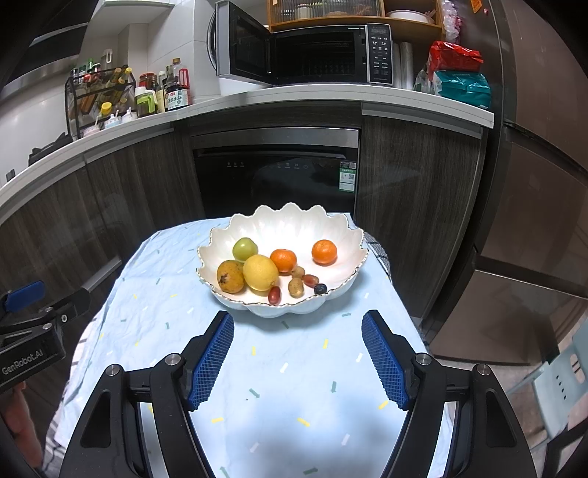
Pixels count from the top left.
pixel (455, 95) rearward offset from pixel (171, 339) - 4.5 cm
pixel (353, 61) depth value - 53.9 cm
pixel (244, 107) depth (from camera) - 55.7 cm
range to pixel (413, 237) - 59.4 cm
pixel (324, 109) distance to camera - 49.1 cm
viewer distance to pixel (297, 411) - 21.0 cm
